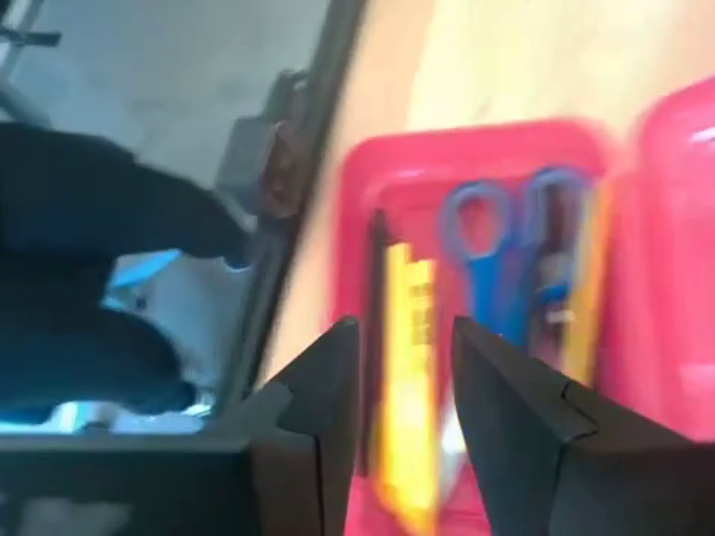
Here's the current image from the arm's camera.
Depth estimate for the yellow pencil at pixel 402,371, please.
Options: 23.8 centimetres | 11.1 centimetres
23.8 centimetres
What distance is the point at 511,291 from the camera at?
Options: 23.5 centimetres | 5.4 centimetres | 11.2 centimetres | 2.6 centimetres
23.5 centimetres
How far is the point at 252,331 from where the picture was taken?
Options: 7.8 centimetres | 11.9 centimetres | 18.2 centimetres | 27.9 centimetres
27.9 centimetres
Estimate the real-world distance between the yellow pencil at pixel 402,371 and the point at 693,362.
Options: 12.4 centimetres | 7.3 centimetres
12.4 centimetres
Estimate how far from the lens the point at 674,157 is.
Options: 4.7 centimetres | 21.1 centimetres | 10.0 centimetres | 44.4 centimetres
21.1 centimetres
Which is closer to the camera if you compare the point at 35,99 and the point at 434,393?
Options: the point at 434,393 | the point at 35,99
the point at 434,393
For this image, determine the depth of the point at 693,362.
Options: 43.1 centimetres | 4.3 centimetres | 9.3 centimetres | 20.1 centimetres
20.1 centimetres
